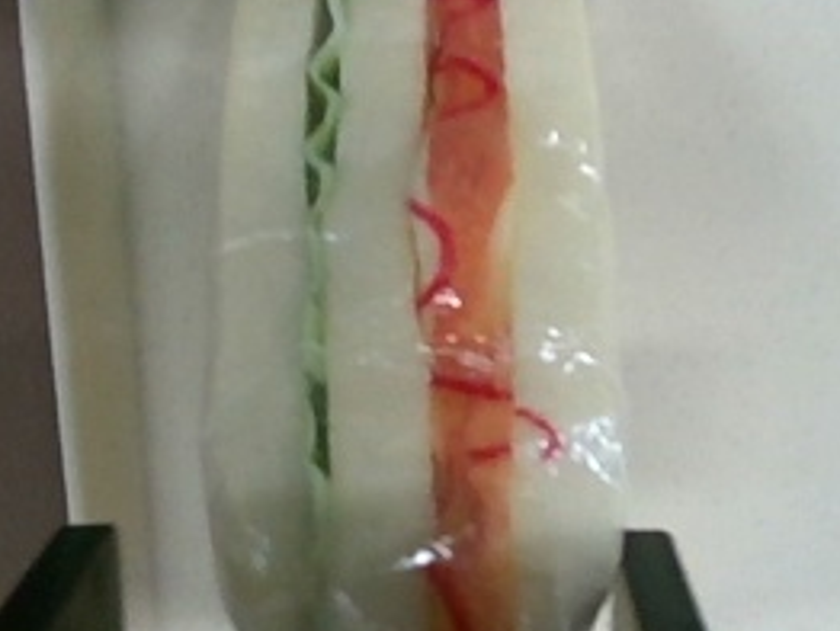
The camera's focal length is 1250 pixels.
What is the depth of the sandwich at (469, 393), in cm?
14.5
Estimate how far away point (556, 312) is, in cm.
14.5
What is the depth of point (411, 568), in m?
0.136
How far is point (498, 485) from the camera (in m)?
0.139
